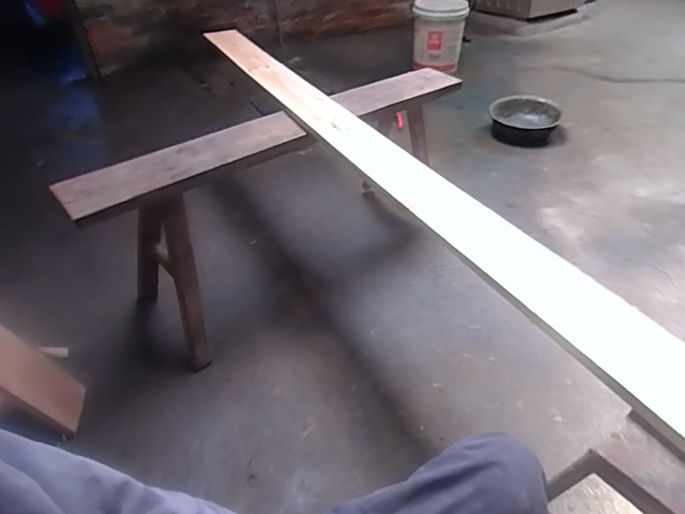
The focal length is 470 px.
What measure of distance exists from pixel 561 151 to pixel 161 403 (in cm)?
189.5

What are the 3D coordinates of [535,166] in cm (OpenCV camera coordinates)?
(82.1, -38.4, 200.7)

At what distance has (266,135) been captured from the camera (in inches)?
46.60

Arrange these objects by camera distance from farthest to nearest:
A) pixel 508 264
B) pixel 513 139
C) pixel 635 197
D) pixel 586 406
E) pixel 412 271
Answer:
1. pixel 513 139
2. pixel 635 197
3. pixel 412 271
4. pixel 586 406
5. pixel 508 264

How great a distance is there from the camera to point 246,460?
1.055m

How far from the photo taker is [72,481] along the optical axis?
30.0 centimetres

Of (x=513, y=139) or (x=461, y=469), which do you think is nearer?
(x=461, y=469)

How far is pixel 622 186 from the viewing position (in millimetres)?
1887

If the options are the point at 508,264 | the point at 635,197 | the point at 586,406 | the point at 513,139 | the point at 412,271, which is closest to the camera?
the point at 508,264

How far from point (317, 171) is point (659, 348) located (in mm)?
1579

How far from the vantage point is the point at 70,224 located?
156.4 cm

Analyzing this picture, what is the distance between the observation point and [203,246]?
1.661 m

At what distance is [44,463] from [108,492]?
0.045 metres

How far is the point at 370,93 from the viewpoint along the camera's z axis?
4.616ft

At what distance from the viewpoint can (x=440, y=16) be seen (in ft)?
8.560

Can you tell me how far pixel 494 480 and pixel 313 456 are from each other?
64.9 centimetres

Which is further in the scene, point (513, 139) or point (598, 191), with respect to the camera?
point (513, 139)

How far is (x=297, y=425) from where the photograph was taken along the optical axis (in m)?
1.115

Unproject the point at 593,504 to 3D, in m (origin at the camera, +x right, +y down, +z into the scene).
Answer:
(0.503, 0.495, 0.945)

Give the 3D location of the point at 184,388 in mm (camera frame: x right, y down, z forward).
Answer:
(-408, 341, 1219)

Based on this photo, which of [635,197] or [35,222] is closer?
[35,222]

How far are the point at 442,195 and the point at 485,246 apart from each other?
0.475 ft

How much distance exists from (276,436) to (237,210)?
84.6 centimetres
